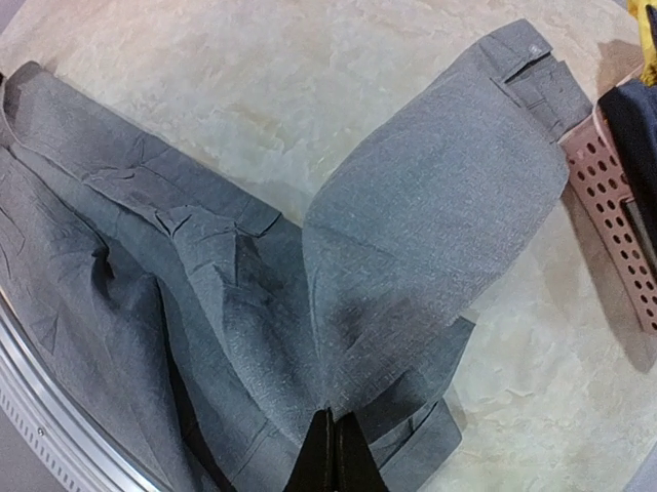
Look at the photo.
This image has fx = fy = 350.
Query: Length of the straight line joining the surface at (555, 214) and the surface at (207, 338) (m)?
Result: 0.293
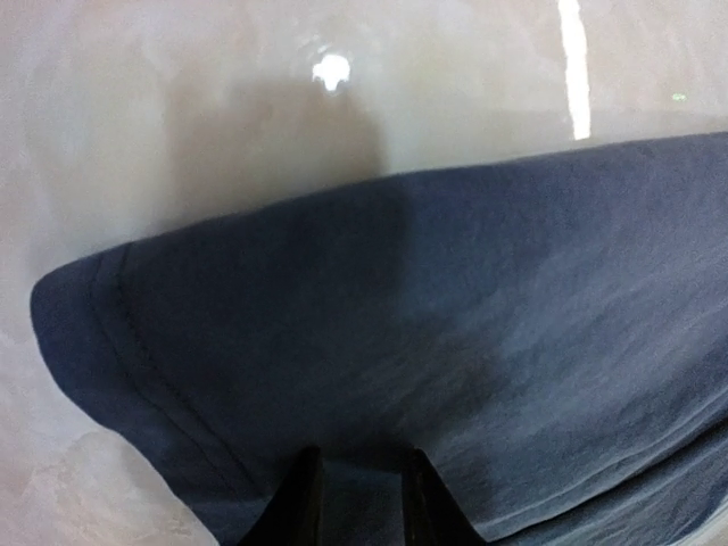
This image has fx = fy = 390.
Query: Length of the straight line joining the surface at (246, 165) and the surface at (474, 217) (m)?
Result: 0.046
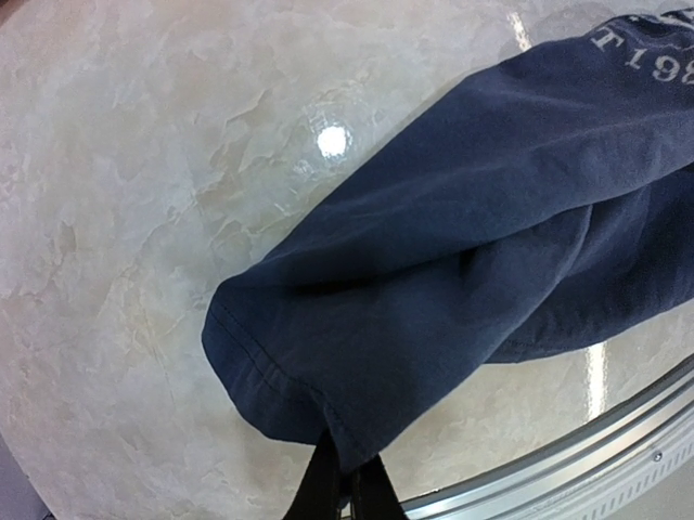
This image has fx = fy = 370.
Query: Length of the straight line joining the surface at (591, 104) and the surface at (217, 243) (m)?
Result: 0.226
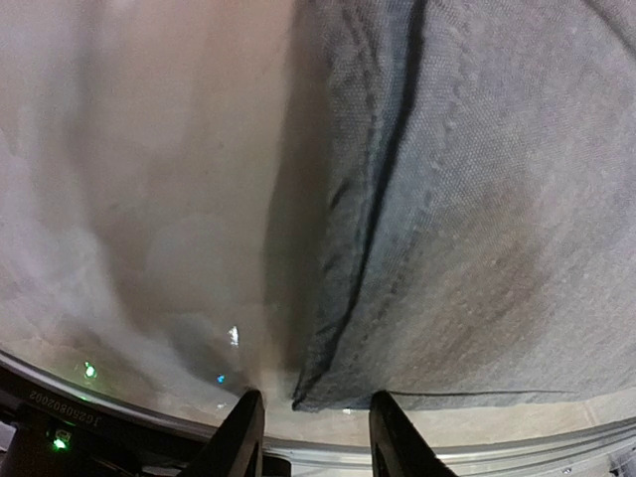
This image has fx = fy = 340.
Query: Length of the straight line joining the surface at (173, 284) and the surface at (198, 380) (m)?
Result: 0.038
